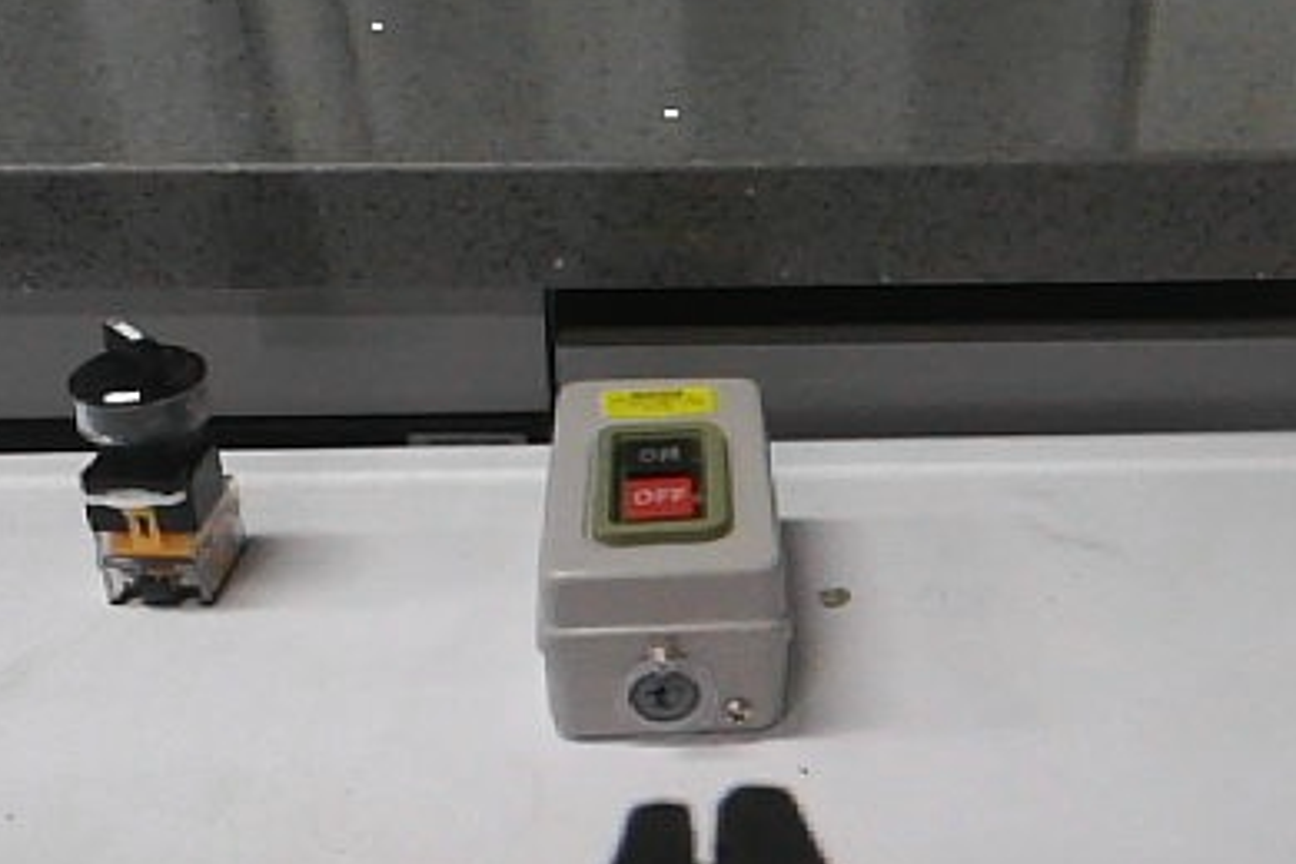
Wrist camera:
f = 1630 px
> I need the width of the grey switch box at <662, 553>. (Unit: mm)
55
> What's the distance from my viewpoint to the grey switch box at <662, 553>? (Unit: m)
0.376
